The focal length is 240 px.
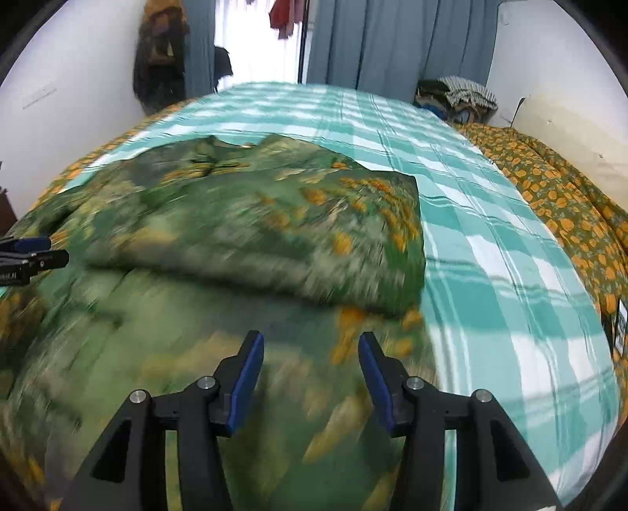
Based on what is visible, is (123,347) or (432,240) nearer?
(123,347)

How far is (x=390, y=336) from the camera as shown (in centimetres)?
16.8

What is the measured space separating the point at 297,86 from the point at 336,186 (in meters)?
1.30

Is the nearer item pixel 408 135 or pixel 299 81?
pixel 408 135

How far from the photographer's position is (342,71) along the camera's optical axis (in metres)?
1.58

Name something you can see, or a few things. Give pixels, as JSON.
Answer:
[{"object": "orange-flowered green cover", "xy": [561, 212]}]

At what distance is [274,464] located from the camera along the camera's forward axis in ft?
0.33

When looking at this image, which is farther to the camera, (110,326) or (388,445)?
(110,326)

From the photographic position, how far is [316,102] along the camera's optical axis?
0.82 meters

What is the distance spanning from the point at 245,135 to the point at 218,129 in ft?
0.35

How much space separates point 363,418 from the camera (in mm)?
124

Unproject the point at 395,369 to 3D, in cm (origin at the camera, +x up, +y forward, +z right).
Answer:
(-3.5, 7.8, 3.1)

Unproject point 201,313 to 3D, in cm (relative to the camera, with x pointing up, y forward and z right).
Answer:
(-3.1, 16.2, -7.9)

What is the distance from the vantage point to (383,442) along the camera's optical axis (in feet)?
0.37

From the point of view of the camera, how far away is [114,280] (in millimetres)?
174

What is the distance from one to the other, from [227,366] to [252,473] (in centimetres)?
7.9

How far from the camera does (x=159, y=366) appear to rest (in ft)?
0.42

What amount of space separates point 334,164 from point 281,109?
0.55 m
